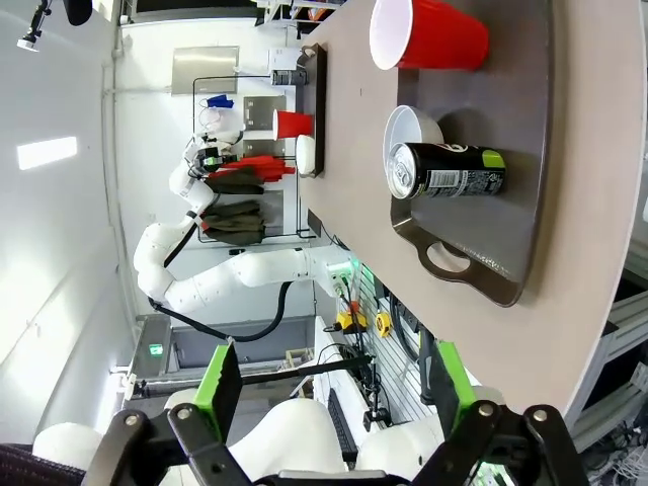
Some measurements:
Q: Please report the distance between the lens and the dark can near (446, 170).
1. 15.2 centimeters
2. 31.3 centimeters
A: 2. 31.3 centimeters
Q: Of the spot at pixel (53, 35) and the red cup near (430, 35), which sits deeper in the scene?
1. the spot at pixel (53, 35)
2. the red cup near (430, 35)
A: 1. the spot at pixel (53, 35)
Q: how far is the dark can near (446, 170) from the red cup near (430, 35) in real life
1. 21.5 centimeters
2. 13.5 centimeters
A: 2. 13.5 centimeters
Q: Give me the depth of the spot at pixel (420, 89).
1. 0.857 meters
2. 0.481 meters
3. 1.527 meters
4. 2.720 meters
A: 2. 0.481 meters
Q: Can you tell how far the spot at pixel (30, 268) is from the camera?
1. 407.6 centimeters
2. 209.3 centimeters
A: 2. 209.3 centimeters
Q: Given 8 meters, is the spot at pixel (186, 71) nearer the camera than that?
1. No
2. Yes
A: 2. Yes
